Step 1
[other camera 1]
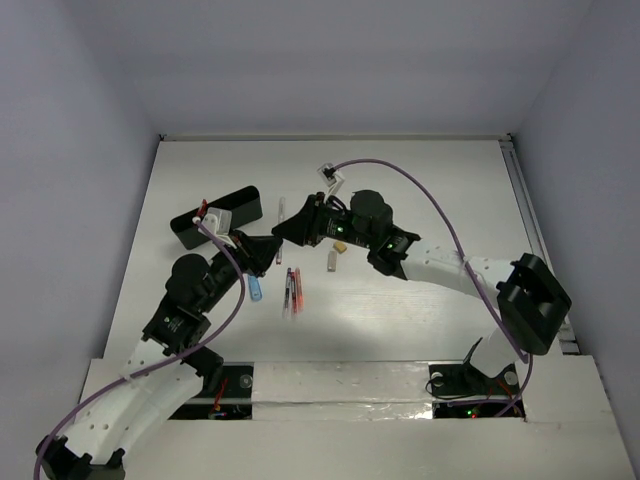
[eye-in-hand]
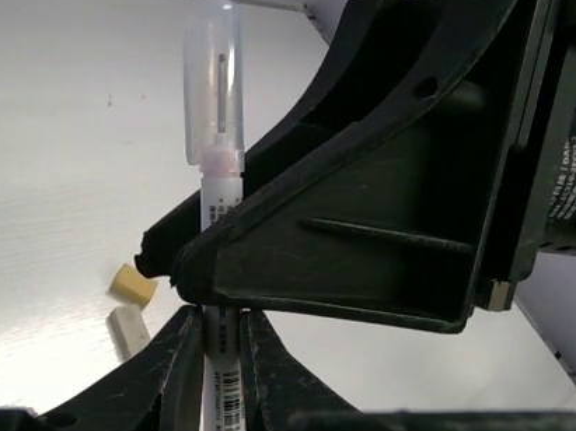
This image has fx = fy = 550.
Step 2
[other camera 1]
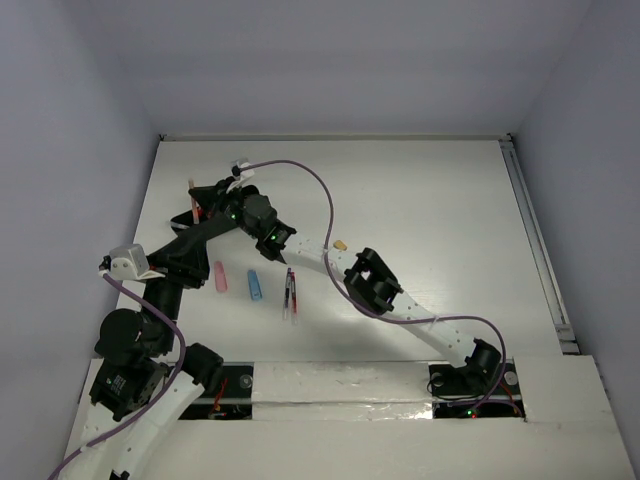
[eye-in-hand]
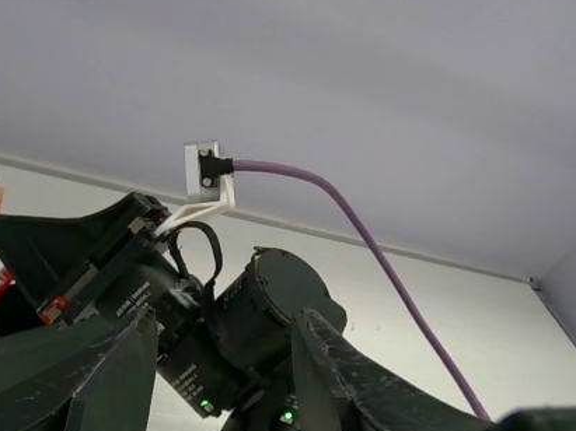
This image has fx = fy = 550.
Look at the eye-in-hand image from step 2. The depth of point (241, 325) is 30.4 centimetres.
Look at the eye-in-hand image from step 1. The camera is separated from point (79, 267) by 41.4 centimetres.
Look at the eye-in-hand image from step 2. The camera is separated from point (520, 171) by 93.8 centimetres.
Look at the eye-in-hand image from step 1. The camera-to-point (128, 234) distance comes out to 46.1 centimetres.
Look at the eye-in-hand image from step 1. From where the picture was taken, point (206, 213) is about 14.0 centimetres away.
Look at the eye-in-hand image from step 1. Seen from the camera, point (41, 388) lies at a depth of 34.3 centimetres.
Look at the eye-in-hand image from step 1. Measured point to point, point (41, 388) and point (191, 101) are 28.7 centimetres apart.
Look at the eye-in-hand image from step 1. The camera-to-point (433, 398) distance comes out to 55.8 centimetres.
